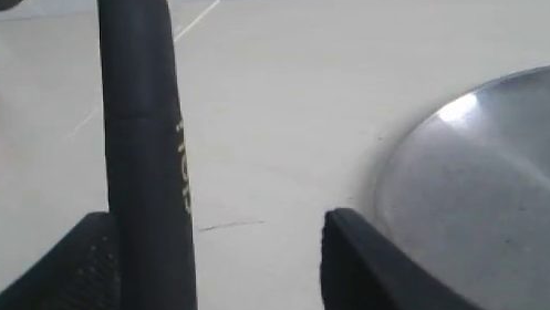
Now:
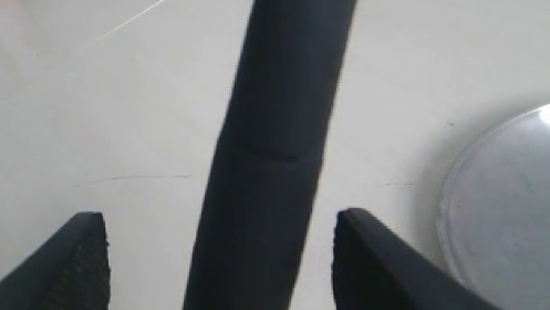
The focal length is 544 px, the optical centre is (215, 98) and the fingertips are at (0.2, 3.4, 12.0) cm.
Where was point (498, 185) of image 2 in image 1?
[423, 180]
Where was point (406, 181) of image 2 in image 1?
[348, 195]
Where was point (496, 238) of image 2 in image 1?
[428, 227]
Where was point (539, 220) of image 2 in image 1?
[461, 203]
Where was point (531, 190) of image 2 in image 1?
[451, 178]
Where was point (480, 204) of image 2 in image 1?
[411, 200]
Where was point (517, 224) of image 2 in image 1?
[443, 210]
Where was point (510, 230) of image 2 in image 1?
[438, 217]
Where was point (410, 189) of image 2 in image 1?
[352, 202]
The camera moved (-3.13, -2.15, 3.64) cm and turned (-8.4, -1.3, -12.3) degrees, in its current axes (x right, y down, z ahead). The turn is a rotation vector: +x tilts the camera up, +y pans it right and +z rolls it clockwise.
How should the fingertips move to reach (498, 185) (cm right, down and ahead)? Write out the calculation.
In image 1: (423, 180)
Lens distortion: small
Corrected for the turn = (423, 180) rotated by (8.4, 1.3, 12.3) degrees = (420, 144)
Disparity in x = 420 − 498 = -78 px
Pixels from centre = 420 − 215 = 205 px
Depth = (focal length × move right − pixels from centre × move ahead) ÷ disparity = (544 × (-3.13) − 205 × 3.64) ÷ (-78) = (-1702.72 − 746.2) ÷ (-78) = -2448.92 ÷ (-78) = 31.4 cm
Right of the camera ≈ 16.2 cm
Down from the camera ≈ 4.9 cm
From the fingertips = (right, down, depth) − fingertips = (16.2, 4.9, 31.4) − (0.2, 3.4, 12.0) = (16.0, 1.5, 19.4) cm
If I closed now, would that point be between the fingertips? no
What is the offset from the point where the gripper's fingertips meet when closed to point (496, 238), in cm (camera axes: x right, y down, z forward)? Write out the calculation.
In image 1: (428, 227)
Lens distortion: small
Corrected for the turn = (428, 227) rotated by (8.4, 1.3, 12.3) degrees = (412, 189)
Disparity in x = 412 − 496 = -84 px
Pixels from centre = 412 − 215 = 197 px
Depth = (focal length × move right − pixels from centre × move ahead) ÷ disparity = (544 × (-3.13) − 197 × 3.64) ÷ (-84) = (-1702.72 − 717.08) ÷ (-84) = -2419.8 ÷ (-84) = 28.8 cm
Right of the camera ≈ 14.7 cm
Down from the camera ≈ 7.3 cm
From the fingertips = (right, down, depth) − fingertips = (14.7, 7.3, 28.8) − (0.2, 3.4, 12.0) = (14.5, 3.9, 16.8) cm
If I closed now, would that point be between the fingertips? no
